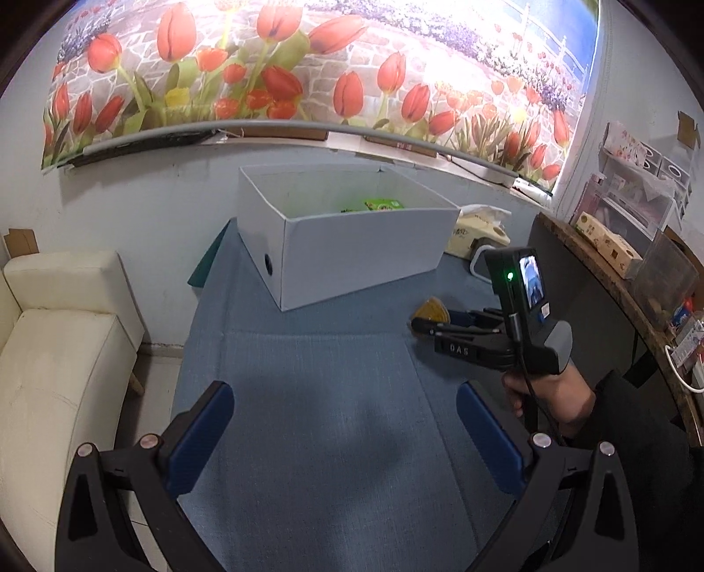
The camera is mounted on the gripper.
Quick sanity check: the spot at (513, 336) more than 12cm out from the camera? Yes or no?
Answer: Yes.
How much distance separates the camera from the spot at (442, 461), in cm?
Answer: Approximately 21.2cm.
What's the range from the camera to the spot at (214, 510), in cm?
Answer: About 14.3cm from the camera.
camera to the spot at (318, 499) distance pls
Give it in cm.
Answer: 17.2cm from the camera.
